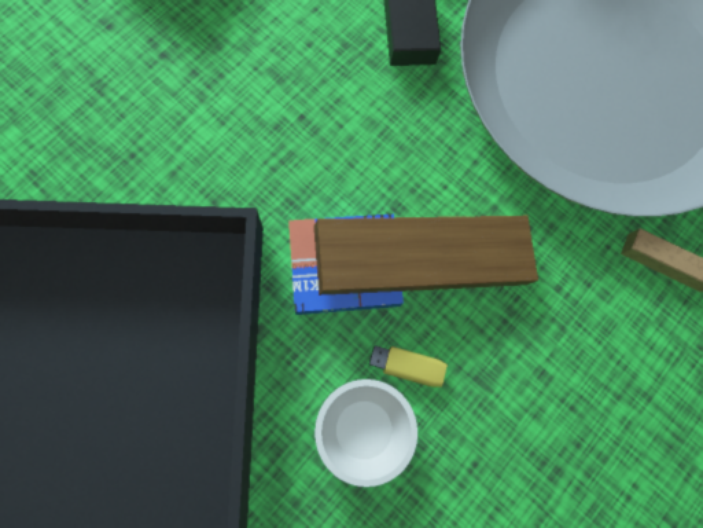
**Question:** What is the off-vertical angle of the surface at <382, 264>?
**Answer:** 80 degrees

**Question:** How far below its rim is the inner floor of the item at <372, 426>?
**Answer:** 17 mm

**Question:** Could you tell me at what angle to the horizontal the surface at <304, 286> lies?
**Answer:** 0 degrees

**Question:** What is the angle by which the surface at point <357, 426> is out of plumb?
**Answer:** 90 degrees

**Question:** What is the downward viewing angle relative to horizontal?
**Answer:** 77 degrees

